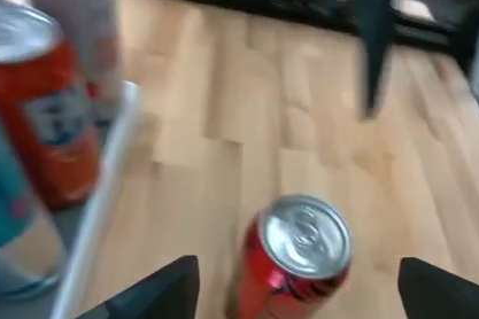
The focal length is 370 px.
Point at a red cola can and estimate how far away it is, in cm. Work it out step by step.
Position in the image: (298, 244)
Endpoints: (246, 233), (321, 306)
Size in pixels = √((321 - 246)² + (306 - 233)²) = 105 px
Real size ≈ 5.9 cm
Distance = focal length × real size / size in pixels = 370 × 5.9 / 105 = 20.8 cm
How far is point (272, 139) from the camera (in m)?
0.423
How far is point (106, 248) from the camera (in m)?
0.306
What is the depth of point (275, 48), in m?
0.529
